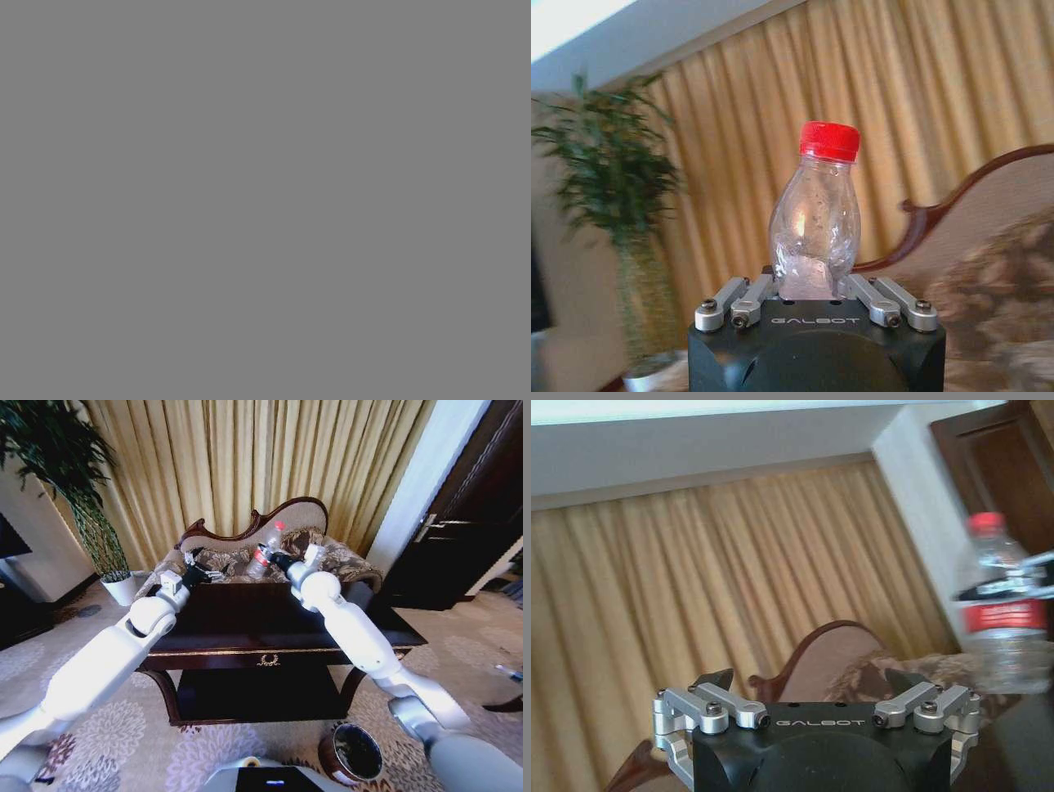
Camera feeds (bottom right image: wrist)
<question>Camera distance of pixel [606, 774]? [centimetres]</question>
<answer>It's about 177.3 cm away.</answer>
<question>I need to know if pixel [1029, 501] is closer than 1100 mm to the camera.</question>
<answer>no</answer>
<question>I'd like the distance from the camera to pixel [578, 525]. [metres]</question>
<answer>Maybe 2.019 m.</answer>
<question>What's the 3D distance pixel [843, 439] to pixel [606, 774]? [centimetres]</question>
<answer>They're about 260.5 cm apart.</answer>
